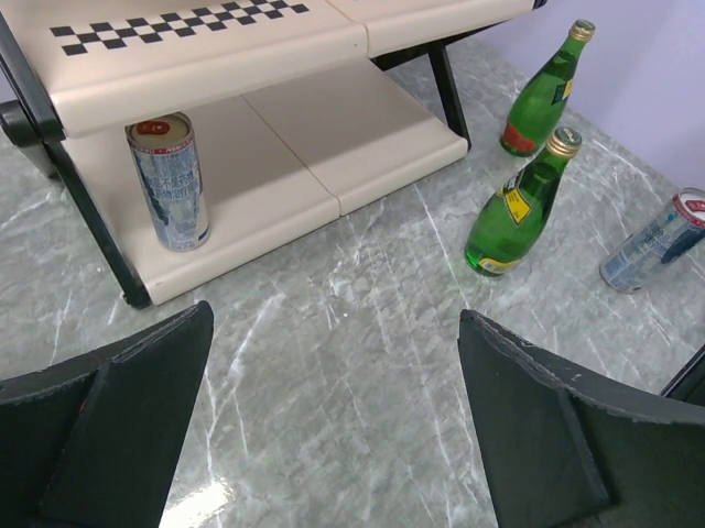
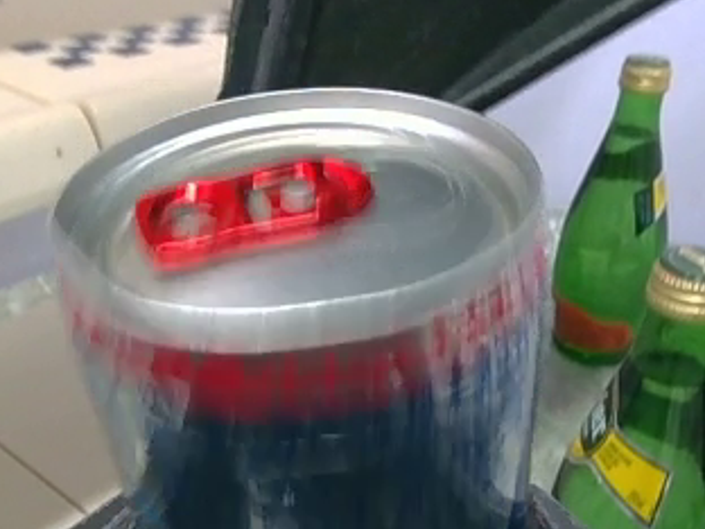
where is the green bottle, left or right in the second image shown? Right.
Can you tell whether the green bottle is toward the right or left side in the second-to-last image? Right.
